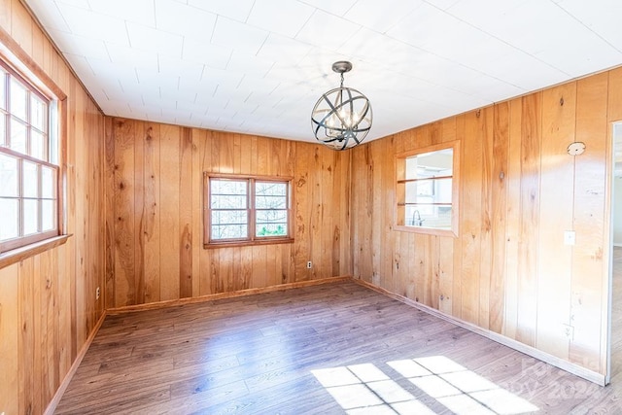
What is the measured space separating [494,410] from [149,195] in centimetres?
416

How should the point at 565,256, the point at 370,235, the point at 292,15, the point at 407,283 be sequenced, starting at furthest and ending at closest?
the point at 370,235 > the point at 407,283 > the point at 565,256 > the point at 292,15

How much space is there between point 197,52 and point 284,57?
0.62 metres

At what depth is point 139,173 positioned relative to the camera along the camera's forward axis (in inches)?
143

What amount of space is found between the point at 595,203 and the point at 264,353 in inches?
121

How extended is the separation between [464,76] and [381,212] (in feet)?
7.94

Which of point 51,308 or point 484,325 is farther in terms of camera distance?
point 484,325

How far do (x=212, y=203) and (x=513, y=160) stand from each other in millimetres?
3758

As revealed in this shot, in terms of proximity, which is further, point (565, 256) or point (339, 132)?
point (565, 256)

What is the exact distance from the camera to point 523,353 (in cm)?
260

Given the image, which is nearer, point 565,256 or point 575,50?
point 575,50

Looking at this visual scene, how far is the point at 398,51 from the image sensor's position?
76.2 inches

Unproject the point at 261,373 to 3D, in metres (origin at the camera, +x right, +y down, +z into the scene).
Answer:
(-0.41, 1.37, 2.28)

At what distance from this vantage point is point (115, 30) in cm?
171

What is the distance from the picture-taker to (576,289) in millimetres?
2303

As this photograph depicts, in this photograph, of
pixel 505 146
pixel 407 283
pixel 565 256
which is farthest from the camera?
pixel 407 283

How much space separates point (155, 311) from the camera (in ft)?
11.7

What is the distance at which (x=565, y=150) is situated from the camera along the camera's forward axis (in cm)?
238

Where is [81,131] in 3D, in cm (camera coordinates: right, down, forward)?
(-208, -69, 249)

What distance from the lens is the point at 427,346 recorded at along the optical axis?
274cm

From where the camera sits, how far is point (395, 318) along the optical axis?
11.2ft

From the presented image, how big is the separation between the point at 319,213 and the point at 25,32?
3934mm

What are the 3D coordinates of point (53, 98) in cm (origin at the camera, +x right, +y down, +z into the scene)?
(-181, -77, 194)
